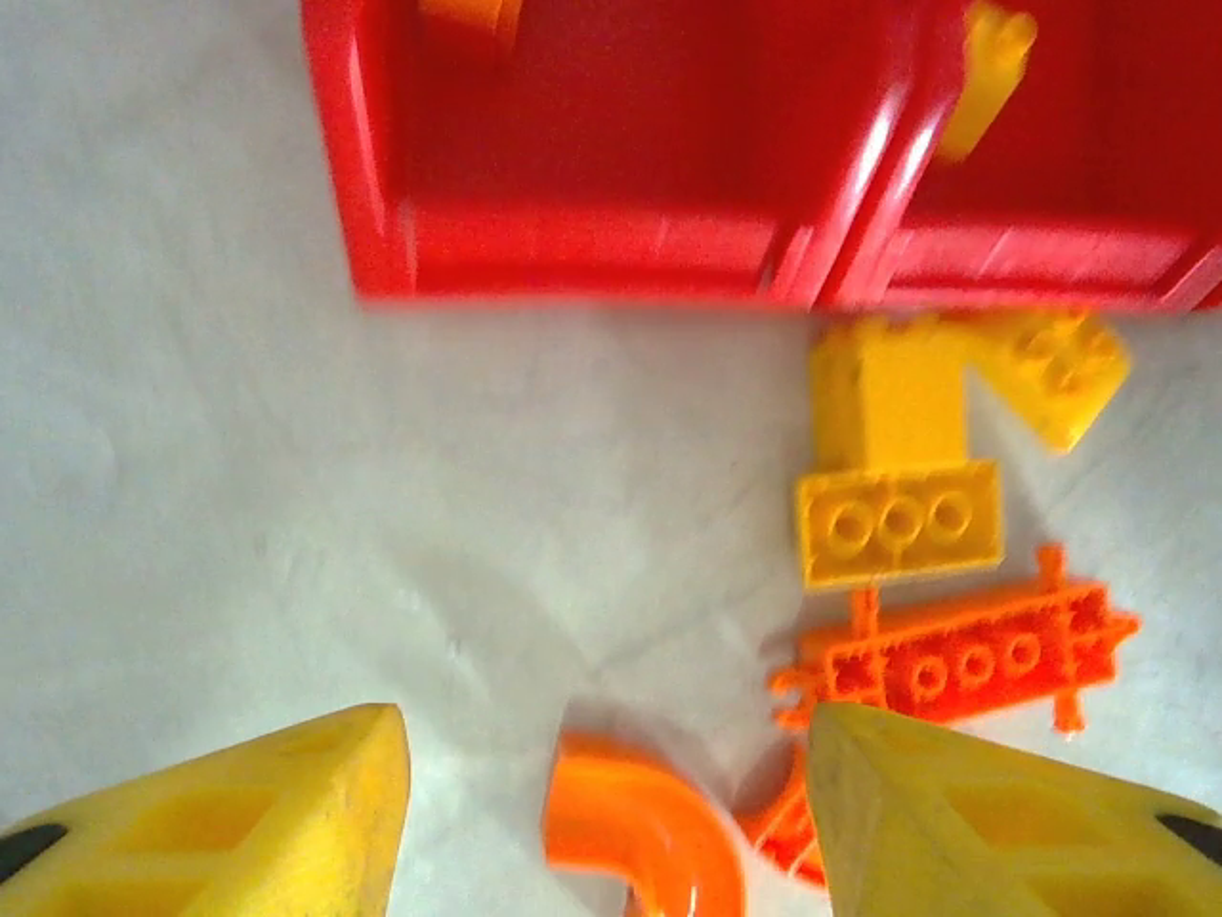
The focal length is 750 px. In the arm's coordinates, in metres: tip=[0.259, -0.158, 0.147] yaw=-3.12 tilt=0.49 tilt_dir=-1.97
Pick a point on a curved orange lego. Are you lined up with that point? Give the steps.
Curved orange lego: at (621, 816)
Spot straight below the gripper: (507, 576)
Offset right in the picture ≈ 0.031 m
Offset up in the picture ≈ -0.071 m
Picture right, in the arm's axes = (cos(yaw), sin(yaw)) = (cos(-3.12), sin(-3.12)) = (-1.000, -0.022)
Picture up, in the arm's axes = (-sin(yaw), cos(yaw)) = (0.022, -1.000)
Move = offset right * picture right + offset up * picture up = 0.031 * (-1.000, -0.022) + (-0.071) * (0.022, -1.000) = (-0.033, 0.070) m
Goal = tip + move = (0.259, -0.158) + (-0.033, 0.070) = (0.226, -0.088) m
Distance to move = sqrt((-0.033)^2 + 0.070^2) = 0.077 m
Lined up (within 0.02 m)? 0.077 >= 0.02, so no
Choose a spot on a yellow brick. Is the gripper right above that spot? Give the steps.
Yellow brick: at (867, 524)
Spot straight below the gripper: (507, 576)
Offset right in the picture ≈ 0.101 m
Offset up in the picture ≈ 0.015 m
Picture right, in the arm's axes = (cos(yaw), sin(yaw)) = (cos(-3.12), sin(-3.12)) = (-1.000, -0.022)
Picture up, in the arm's axes = (-sin(yaw), cos(yaw)) = (0.022, -1.000)
Move = offset right * picture right + offset up * picture up = 0.101 * (-1.000, -0.022) + 0.015 * (0.022, -1.000) = (-0.101, -0.017) m
Goal = tip + move = (0.259, -0.158) + (-0.101, -0.017) = (0.158, -0.175) m
Distance to move = sqrt((-0.101)^2 + (-0.017)^2) = 0.102 m
Lined up (within 0.02 m)? 0.102 >= 0.02, so no
